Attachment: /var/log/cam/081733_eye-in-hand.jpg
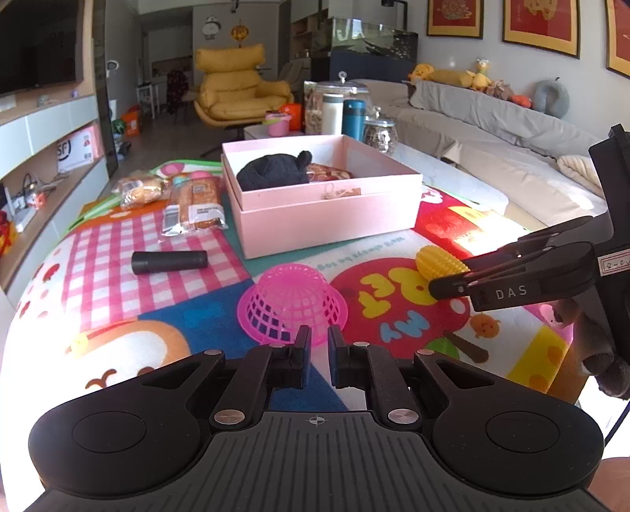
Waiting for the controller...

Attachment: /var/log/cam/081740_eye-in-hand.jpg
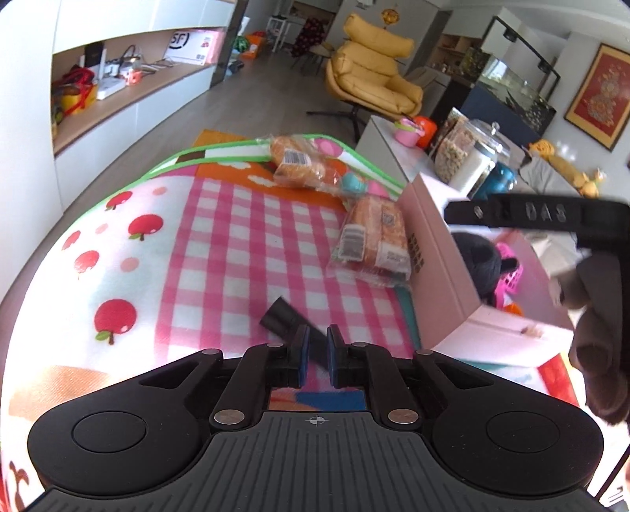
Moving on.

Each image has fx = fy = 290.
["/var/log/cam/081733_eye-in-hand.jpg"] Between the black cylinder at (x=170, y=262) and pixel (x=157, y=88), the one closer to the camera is the black cylinder at (x=170, y=262).
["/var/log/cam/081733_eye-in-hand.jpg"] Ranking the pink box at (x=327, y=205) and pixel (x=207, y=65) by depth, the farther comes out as pixel (x=207, y=65).
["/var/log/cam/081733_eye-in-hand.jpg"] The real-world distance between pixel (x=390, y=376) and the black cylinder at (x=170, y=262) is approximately 23.1 centimetres.
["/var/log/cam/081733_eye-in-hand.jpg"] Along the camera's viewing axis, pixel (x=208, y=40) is 433.6 centimetres out.
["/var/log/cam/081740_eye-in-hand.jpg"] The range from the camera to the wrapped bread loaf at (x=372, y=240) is 25.3 centimetres.
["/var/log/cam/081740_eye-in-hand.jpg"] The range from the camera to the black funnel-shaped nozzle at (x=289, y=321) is 17.7 centimetres.
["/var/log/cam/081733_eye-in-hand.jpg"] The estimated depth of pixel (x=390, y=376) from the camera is 7.9 centimetres.
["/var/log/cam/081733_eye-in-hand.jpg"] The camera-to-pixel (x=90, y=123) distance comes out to 152.8 centimetres.
